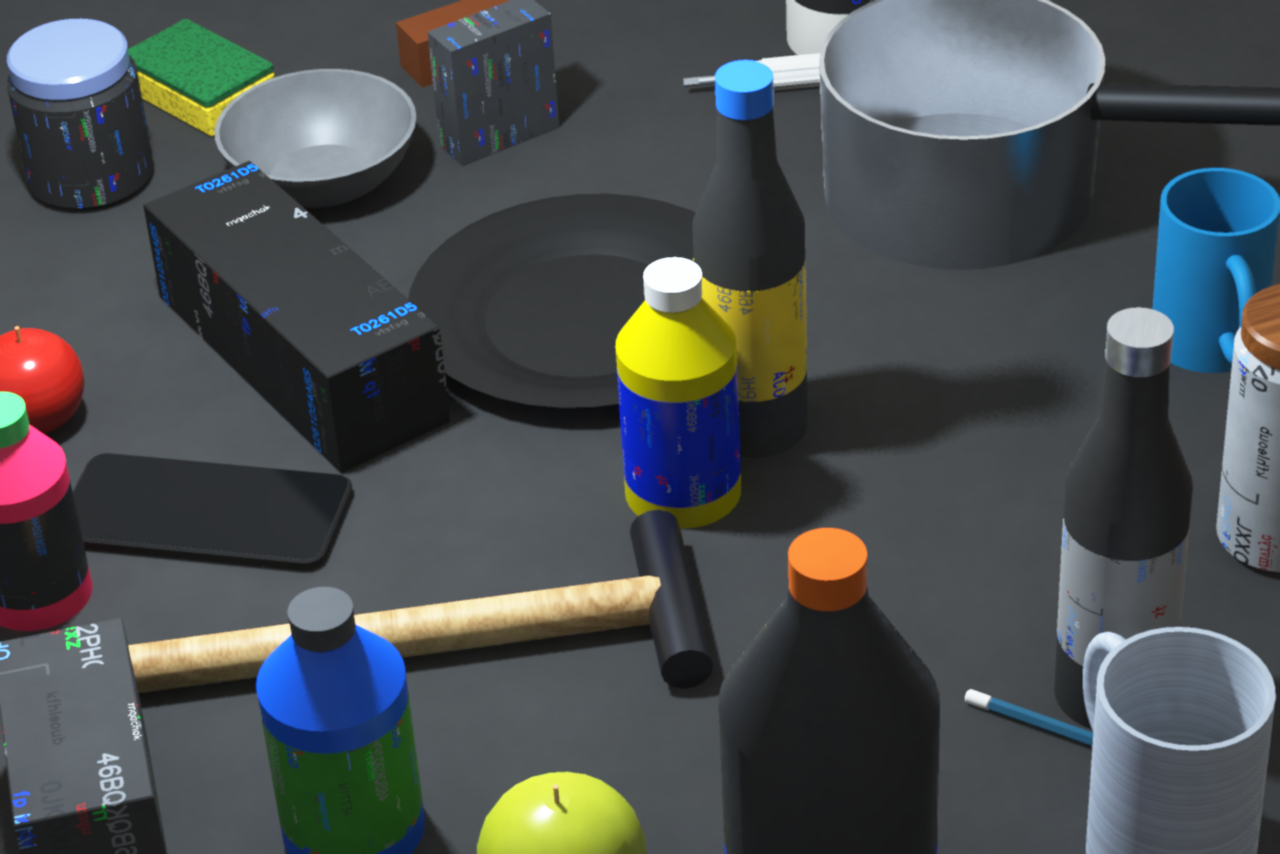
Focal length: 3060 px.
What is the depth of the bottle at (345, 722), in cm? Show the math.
Actual size ≈ 6.8 cm
Edge pixels: (264, 734), (410, 714)
Size in pixels = sqrt((410 - 264)^2 + (734 - 714)^2) = 147 px
Depth = focal length * actual size / size in pixels = 3060 * 6.8 / 147 = 141.6 cm
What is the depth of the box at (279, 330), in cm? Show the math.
Actual size ≈ 9.9 cm
Edge pixels: (238, 373), (354, 253)
Size in pixels = sqrt((354 - 238)^2 + (373 - 253)^2) = 167 px
Depth = focal length * actual size / size in pixels = 3060 * 9.9 / 167 = 181.4 cm
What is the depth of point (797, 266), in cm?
162.9
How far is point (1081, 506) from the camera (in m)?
1.441
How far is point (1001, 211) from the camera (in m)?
1.796
